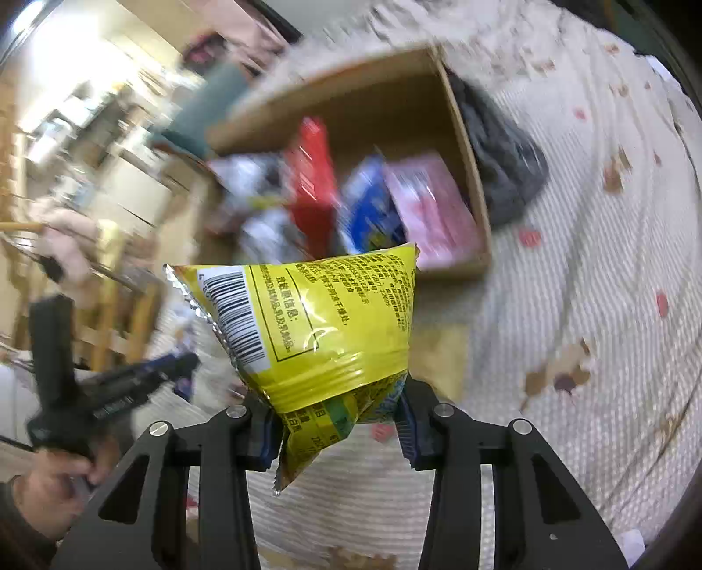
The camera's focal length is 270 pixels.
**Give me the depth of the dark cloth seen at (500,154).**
21.3 centimetres.

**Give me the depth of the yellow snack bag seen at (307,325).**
7.2 centimetres.

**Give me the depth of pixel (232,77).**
61.5 centimetres.

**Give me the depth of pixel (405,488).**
17.3 centimetres.

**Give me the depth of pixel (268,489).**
22.2 centimetres.

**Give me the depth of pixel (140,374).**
16.5 centimetres.

